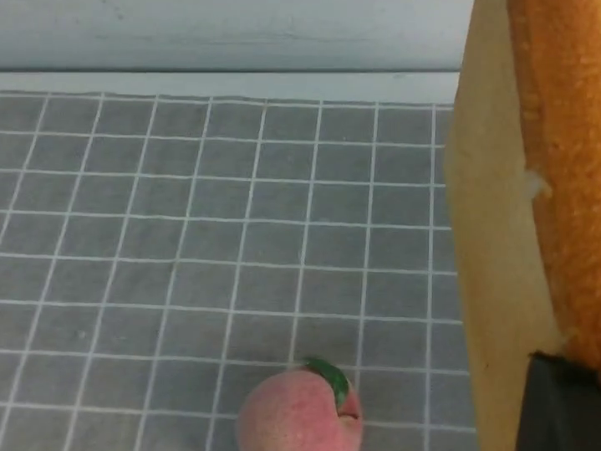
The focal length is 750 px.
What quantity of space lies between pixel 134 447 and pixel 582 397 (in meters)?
0.434

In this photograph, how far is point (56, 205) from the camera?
584 millimetres

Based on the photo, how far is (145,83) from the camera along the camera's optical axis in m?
0.643

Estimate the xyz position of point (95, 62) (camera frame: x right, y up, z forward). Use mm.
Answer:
(-178, 142, 659)

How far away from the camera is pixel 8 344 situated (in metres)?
0.527

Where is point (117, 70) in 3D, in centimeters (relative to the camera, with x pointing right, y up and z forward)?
(-16.0, 13.5, 66.3)

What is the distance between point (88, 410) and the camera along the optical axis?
502mm

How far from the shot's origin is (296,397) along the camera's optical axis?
43.9 centimetres

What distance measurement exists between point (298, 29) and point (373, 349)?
264mm

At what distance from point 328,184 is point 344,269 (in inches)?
2.96

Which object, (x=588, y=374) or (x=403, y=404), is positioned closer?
(x=588, y=374)

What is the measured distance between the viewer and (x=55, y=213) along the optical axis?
58.0 cm

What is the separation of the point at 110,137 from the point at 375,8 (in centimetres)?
23.5

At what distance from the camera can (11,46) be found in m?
0.648

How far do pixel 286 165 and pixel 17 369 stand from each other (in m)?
0.245

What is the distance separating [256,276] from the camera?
1.798ft

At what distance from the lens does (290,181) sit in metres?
0.590

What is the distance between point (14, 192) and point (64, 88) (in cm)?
10.6

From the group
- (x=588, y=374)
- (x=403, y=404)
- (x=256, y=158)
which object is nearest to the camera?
(x=588, y=374)

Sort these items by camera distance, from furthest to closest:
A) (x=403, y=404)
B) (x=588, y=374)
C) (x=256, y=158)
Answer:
(x=256, y=158), (x=403, y=404), (x=588, y=374)

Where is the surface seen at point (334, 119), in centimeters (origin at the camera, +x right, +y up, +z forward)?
(2.8, 8.7, 61.9)

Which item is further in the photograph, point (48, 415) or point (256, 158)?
point (256, 158)
